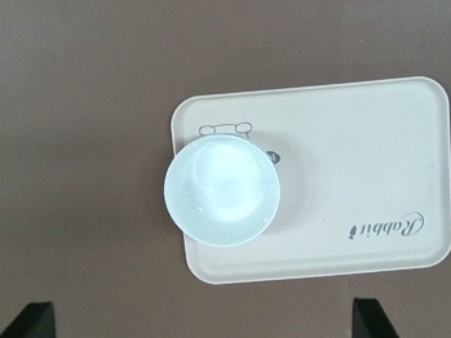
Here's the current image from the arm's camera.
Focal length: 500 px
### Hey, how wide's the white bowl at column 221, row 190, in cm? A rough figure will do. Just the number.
12

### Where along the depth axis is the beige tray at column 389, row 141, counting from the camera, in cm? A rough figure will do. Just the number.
56

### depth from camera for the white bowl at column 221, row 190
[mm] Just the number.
553

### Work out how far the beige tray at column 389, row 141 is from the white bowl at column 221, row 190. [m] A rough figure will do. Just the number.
0.19

